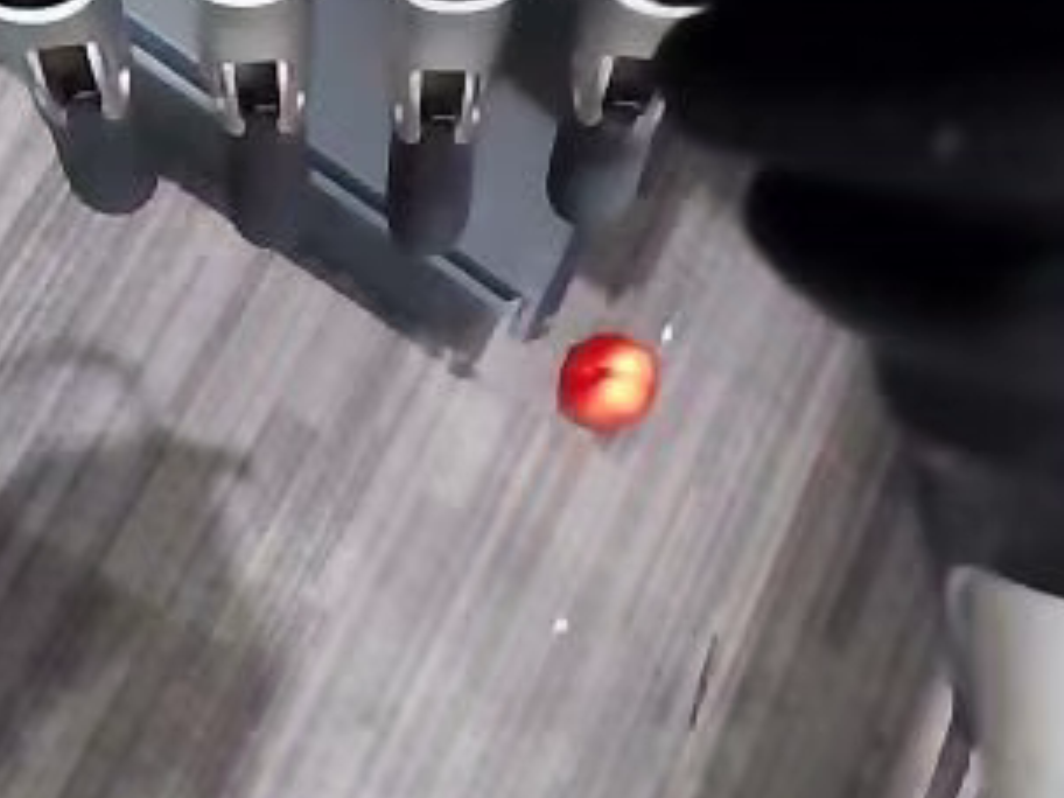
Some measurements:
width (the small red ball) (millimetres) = 62
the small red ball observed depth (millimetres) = 671
